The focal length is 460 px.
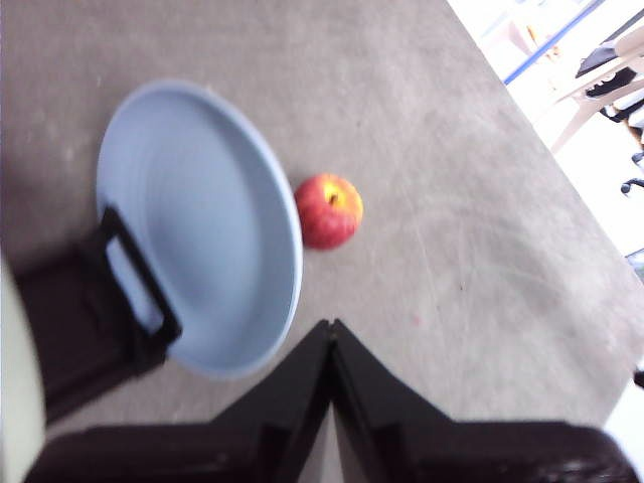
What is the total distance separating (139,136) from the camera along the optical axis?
13.28 inches

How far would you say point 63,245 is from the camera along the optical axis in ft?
1.232

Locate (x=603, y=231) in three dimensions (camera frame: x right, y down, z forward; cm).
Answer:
(45.8, -1.7, 76.9)

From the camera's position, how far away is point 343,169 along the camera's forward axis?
55.2 cm

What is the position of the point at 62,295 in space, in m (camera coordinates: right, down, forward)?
(-0.208, 0.042, 0.359)

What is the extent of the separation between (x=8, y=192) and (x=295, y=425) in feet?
1.294

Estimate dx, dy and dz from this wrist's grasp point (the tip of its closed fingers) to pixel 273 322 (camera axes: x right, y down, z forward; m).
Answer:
(-0.037, 0.023, 0.173)

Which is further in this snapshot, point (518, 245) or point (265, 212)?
point (518, 245)

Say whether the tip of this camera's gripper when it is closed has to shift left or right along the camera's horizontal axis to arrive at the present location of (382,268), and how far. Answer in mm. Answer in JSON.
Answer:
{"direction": "right", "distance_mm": 60}

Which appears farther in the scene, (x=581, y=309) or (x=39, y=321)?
(x=581, y=309)

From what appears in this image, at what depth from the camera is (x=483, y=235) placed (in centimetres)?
62.3

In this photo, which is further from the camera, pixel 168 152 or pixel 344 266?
pixel 344 266

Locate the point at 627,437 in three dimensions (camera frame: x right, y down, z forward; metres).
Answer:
(0.392, 0.257, 0.601)

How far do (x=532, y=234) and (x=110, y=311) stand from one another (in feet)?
1.872

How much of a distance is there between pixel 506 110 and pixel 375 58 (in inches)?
10.32

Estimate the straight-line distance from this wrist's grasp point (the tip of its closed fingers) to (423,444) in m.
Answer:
0.070

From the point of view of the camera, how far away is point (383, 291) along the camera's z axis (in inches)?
20.07

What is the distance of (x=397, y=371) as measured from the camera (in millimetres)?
478

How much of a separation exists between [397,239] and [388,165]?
10.5cm

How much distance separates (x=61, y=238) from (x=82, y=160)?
0.078 metres

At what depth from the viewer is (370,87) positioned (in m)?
0.634

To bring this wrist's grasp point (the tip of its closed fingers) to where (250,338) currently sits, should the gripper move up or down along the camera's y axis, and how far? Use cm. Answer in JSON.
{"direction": "down", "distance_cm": 3.7}

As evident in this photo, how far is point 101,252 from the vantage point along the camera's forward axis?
364 mm

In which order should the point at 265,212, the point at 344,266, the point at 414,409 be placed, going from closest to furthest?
1. the point at 414,409
2. the point at 265,212
3. the point at 344,266

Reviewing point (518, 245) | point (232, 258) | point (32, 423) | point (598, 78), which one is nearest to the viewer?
point (32, 423)

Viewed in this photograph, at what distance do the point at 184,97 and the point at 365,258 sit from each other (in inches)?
11.04

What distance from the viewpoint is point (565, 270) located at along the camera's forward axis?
0.679 meters
